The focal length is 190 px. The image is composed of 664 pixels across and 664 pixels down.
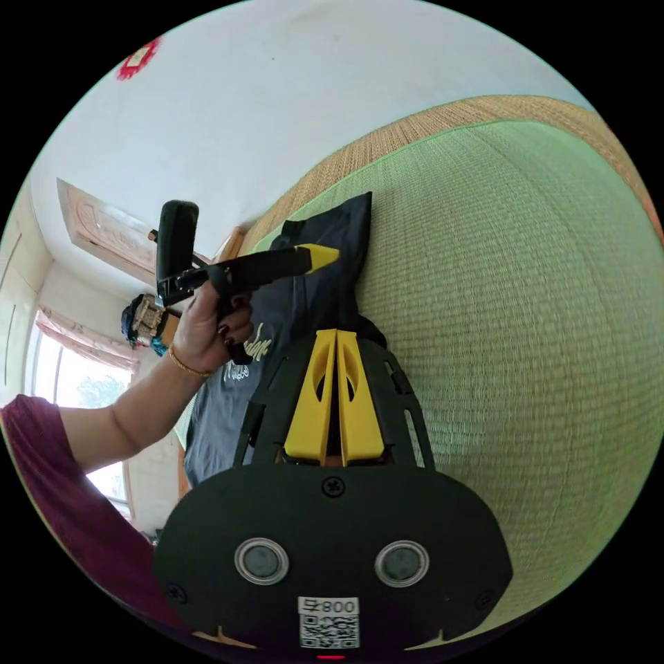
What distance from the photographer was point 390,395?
3.08 inches

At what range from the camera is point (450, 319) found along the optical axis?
15.4 centimetres

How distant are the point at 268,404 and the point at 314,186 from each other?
0.680 metres

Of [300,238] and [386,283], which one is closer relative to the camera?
[386,283]

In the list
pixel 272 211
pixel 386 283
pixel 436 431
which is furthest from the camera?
pixel 272 211

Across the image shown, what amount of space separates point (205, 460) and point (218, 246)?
4.281 feet

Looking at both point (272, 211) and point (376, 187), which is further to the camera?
point (272, 211)

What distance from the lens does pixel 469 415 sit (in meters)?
0.120

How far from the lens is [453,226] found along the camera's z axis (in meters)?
0.174

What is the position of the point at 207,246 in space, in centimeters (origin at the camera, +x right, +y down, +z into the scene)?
(-91.2, -65.9, 113.4)

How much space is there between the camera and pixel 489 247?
0.465 feet

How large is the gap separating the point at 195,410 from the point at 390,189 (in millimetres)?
785

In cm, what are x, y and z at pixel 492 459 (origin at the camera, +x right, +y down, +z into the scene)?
(11.4, 8.8, 9.6)

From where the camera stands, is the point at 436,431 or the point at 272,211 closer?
the point at 436,431

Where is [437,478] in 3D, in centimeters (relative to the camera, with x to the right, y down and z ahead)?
(3.1, 4.2, 4.5)

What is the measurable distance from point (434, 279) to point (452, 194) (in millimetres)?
140

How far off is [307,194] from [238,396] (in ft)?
2.036

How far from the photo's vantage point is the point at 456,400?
13.0 centimetres

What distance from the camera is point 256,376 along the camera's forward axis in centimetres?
32.4

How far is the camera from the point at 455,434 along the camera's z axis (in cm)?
12.2

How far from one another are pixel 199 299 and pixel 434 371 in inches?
8.56

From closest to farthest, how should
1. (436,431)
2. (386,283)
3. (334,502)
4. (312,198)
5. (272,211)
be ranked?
(334,502) < (436,431) < (386,283) < (312,198) < (272,211)

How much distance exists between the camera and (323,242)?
12.84 inches
